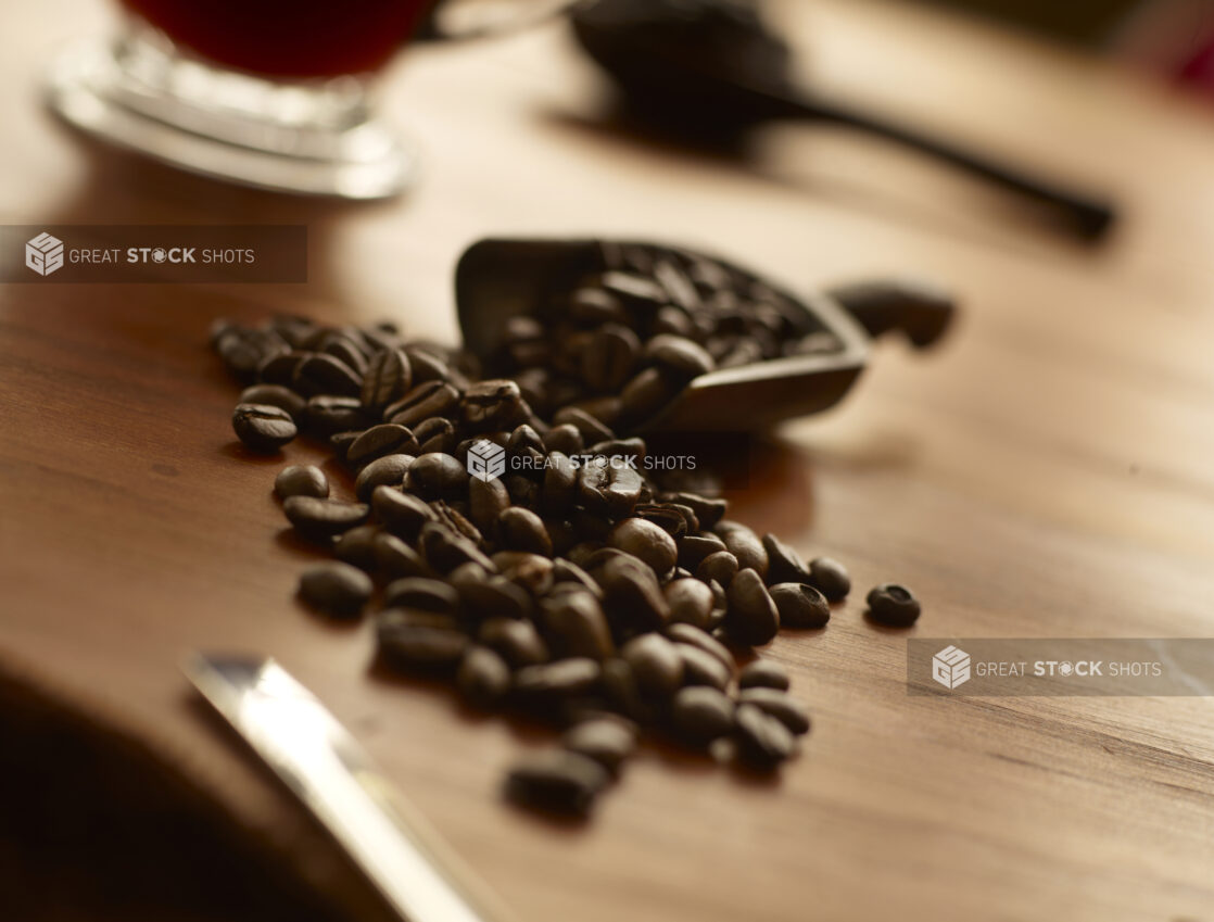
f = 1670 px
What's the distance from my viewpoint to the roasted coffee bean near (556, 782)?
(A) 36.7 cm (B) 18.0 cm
(B) 18.0 cm
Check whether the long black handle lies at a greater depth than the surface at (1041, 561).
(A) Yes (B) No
(A) Yes
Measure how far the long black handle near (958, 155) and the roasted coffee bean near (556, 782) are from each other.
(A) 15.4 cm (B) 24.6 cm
(B) 24.6 cm
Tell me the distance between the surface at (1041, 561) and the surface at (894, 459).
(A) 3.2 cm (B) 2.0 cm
(A) 3.2 cm
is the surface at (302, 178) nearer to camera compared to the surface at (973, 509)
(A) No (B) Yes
(A) No
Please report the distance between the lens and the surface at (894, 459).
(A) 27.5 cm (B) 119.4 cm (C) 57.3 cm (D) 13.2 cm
(A) 27.5 cm
